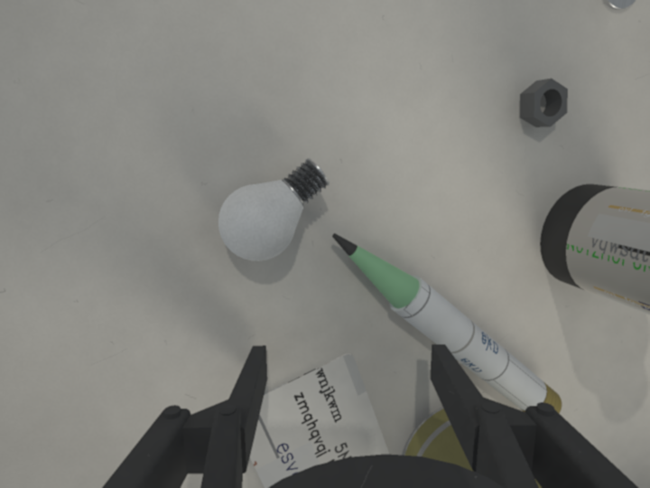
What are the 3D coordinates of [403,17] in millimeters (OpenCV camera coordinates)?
(28, -81, 166)

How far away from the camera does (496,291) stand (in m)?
0.20

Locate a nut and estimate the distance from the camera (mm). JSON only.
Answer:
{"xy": [552, 107], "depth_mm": 188}

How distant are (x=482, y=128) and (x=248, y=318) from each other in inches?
4.67

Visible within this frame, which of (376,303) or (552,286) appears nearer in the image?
(376,303)

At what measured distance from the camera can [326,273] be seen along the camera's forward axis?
0.18 m

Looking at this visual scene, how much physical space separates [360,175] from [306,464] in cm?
12.2

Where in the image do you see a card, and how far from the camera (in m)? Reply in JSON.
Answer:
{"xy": [315, 422], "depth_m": 0.191}

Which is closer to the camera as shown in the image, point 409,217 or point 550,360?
point 409,217

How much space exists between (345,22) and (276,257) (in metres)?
0.09

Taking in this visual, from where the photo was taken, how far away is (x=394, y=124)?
17.3 cm

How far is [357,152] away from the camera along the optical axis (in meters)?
0.17

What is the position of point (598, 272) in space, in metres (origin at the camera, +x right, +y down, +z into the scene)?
(0.106, 0.011, 0.179)

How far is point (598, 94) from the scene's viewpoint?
19.8cm

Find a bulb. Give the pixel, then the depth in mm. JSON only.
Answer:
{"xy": [268, 212], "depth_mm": 142}

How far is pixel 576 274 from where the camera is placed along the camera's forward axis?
7.55 inches

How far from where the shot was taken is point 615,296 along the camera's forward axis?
7.06 inches

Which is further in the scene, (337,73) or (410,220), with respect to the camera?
(410,220)

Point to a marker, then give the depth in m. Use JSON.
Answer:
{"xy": [452, 330], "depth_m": 0.182}

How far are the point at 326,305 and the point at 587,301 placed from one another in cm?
13.3

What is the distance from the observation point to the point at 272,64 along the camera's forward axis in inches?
6.13
